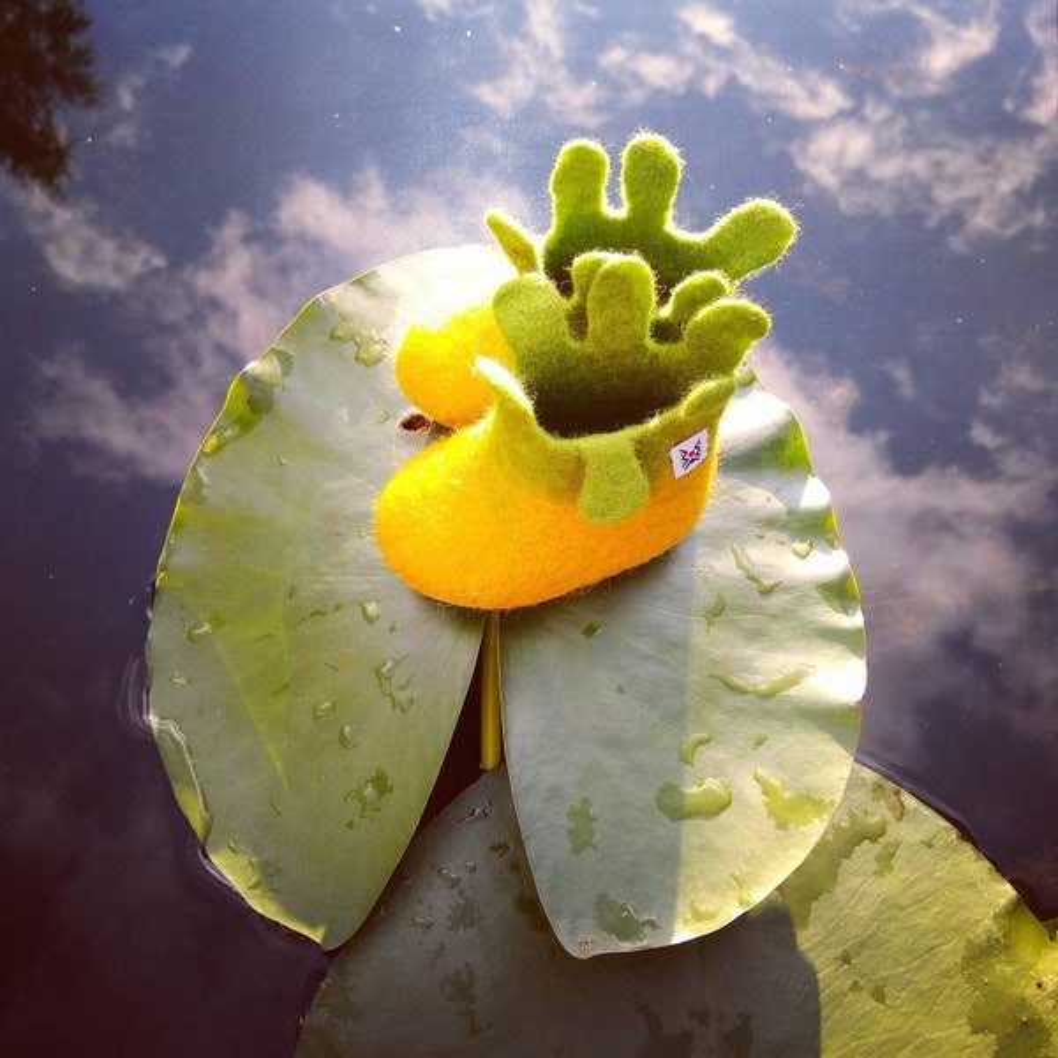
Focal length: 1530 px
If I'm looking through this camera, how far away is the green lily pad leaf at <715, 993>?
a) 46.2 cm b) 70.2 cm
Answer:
a
